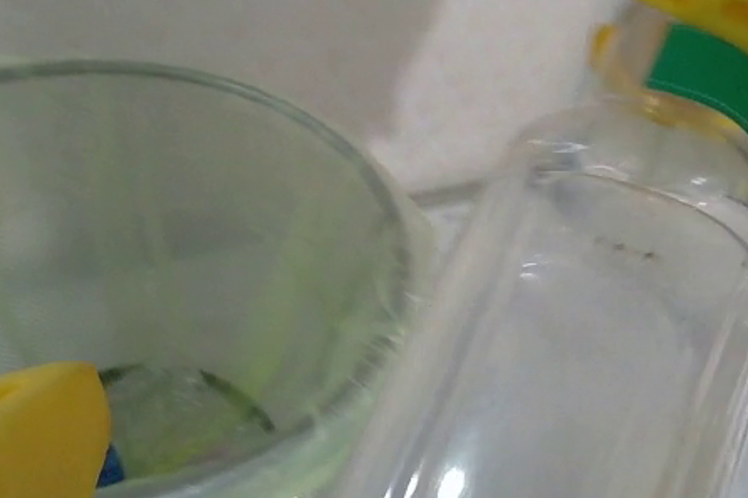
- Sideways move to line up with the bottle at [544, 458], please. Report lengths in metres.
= right by 0.017
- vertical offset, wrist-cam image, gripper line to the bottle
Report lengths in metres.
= down by 0.014
